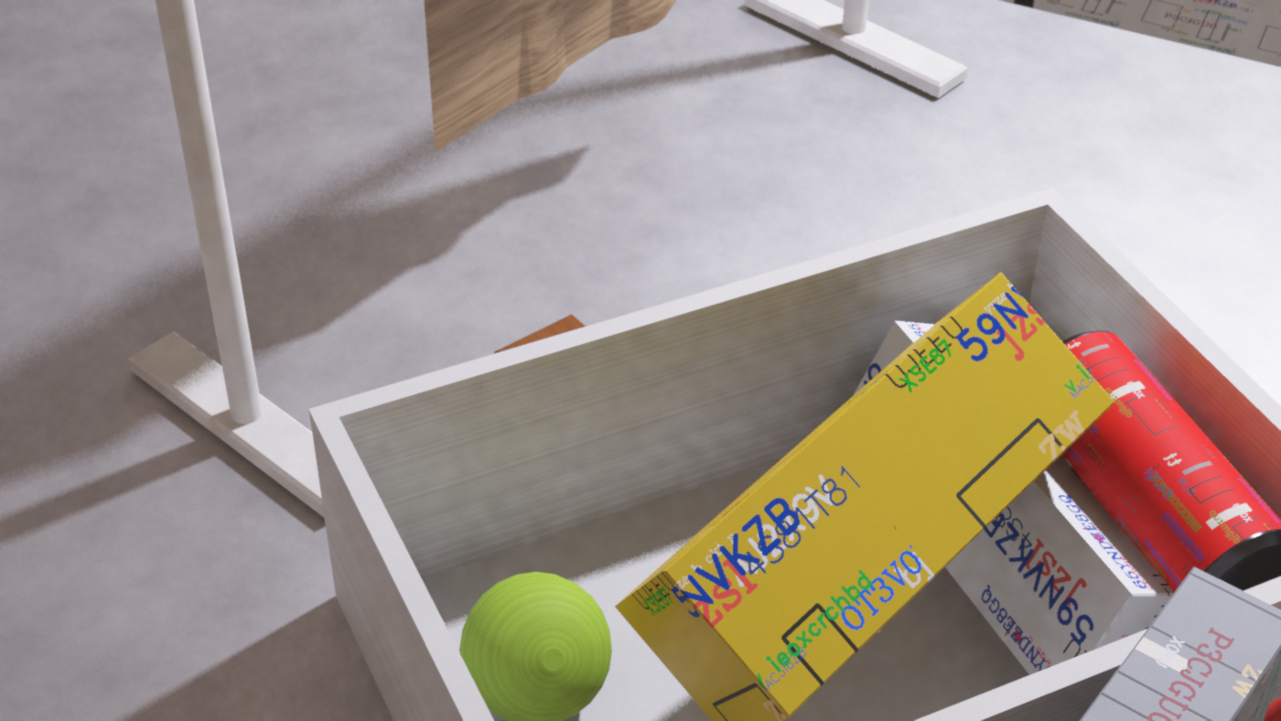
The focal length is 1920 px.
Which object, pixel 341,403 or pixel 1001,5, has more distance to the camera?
Pixel 1001,5

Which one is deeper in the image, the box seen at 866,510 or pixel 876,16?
Pixel 876,16

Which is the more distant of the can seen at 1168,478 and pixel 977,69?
Pixel 977,69

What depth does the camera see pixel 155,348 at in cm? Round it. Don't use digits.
One hundred one centimetres

